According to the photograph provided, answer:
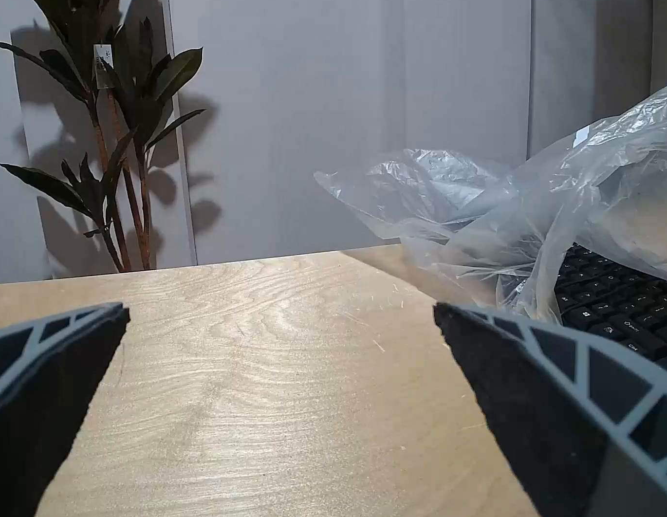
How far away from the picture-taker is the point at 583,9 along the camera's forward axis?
6.000 ft

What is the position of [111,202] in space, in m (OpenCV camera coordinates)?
(-0.676, -0.157, 1.377)

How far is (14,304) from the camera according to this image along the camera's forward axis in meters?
0.44

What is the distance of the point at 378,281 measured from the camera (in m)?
0.48

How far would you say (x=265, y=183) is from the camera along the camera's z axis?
1.81 metres

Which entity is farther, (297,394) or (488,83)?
(488,83)

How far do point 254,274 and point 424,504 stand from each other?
296 millimetres

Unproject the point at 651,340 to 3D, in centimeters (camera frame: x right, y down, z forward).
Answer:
(21.5, 5.9, 31.9)

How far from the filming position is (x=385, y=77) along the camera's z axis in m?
1.74

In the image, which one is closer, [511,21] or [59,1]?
[59,1]

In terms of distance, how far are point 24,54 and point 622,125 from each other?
4.490ft

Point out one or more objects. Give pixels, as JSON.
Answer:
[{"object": "wrapping", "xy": [653, 184]}]

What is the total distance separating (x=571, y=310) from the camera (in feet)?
1.19

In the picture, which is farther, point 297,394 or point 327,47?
point 327,47

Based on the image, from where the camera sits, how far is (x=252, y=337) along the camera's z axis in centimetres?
39.5

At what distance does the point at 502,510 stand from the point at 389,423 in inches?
3.31

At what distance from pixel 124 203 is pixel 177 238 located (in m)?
0.23

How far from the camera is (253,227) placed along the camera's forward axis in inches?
73.59
